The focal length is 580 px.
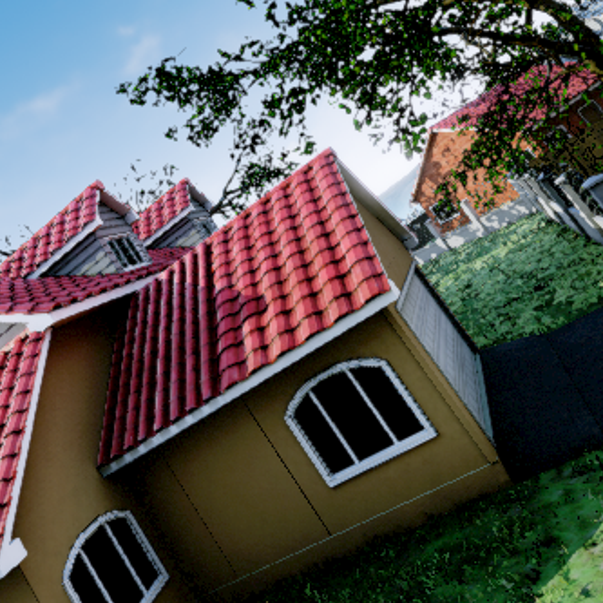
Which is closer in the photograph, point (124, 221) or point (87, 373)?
point (87, 373)

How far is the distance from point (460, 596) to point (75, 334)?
8.28 meters

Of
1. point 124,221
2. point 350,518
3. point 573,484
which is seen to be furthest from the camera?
point 124,221

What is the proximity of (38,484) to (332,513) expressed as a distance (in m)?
4.86

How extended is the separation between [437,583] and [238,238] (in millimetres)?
6796

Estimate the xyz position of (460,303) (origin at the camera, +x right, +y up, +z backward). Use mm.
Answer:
(5556, 94, -22380)

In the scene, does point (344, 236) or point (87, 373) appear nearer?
point (344, 236)

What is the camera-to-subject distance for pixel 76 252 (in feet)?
48.4

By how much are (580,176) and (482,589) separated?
10513 mm

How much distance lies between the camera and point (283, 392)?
10091 mm

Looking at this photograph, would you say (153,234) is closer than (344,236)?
No

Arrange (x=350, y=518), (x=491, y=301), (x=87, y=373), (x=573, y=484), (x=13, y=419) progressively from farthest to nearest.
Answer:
(x=491, y=301), (x=87, y=373), (x=350, y=518), (x=13, y=419), (x=573, y=484)

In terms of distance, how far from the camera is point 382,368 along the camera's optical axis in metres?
9.62

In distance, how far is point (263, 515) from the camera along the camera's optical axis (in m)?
10.7

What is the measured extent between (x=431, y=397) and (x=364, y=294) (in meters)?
1.95

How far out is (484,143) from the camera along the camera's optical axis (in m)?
19.3

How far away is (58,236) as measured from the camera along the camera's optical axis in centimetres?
1492

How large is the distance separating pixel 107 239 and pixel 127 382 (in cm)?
497

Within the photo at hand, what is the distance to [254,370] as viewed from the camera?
9753 millimetres

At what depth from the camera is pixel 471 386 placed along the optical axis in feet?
39.4

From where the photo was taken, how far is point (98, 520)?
10.1 m

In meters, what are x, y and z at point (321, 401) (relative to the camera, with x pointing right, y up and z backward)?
(0.24, -1.57, -10.00)

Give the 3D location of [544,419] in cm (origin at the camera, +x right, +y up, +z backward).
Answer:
(372, -176, -1027)
